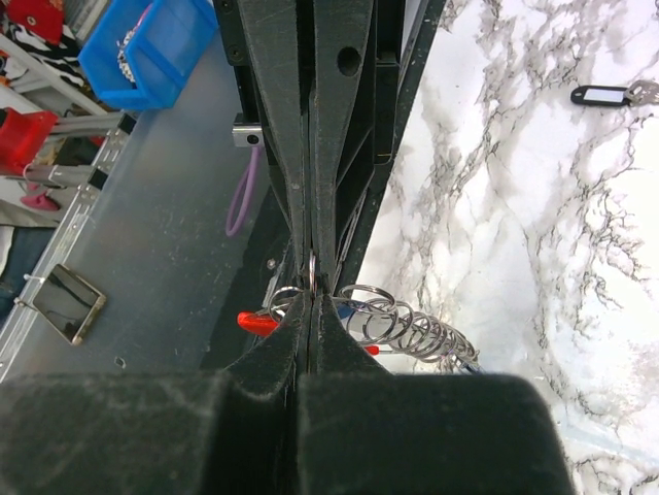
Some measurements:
sideways move to the dark tag seen at column 601, row 95 (m) = 0.249 to the right
